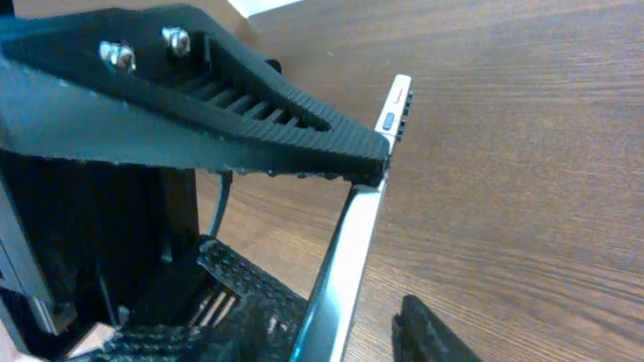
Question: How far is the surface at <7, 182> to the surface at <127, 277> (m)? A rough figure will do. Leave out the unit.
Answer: 0.06

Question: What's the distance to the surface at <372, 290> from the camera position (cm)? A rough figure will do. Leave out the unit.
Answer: 31

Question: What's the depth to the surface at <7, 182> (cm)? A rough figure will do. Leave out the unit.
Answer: 8

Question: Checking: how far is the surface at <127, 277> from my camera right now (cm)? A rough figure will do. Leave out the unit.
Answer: 13

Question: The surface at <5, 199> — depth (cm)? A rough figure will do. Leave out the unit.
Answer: 8

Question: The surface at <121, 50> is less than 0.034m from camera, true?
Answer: No.

